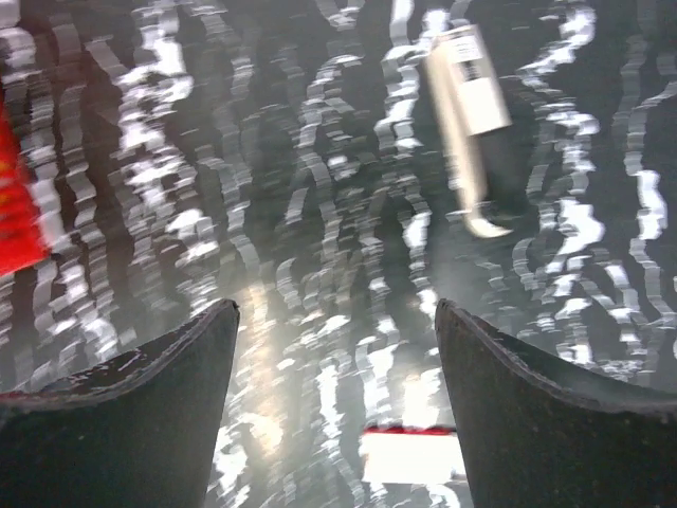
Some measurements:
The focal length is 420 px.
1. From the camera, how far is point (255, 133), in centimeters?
34.1 centimeters
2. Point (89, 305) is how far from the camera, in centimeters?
36.7 centimeters
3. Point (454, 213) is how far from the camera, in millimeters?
329 millimeters
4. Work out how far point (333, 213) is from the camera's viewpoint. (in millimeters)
339 millimeters
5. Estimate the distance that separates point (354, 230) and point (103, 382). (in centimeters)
27.1 centimeters
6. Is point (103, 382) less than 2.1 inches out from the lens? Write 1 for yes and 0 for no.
0
